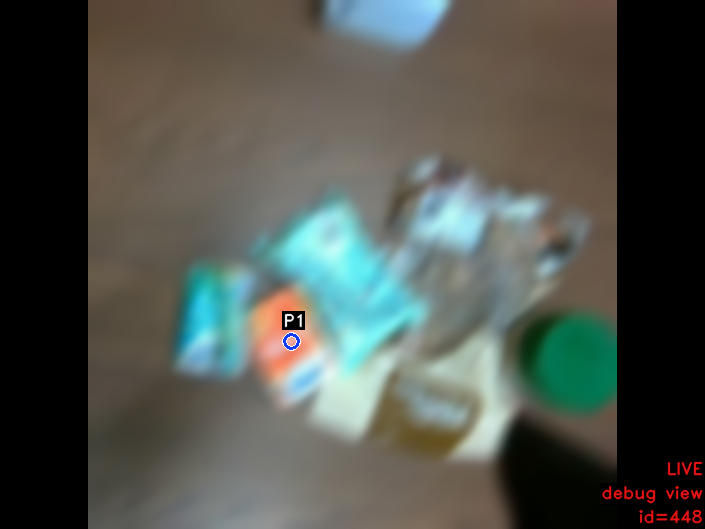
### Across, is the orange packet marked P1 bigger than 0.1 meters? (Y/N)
N

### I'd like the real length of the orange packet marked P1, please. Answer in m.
Around 0.077 meters long.

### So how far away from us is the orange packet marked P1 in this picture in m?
0.351 meters, roughly.

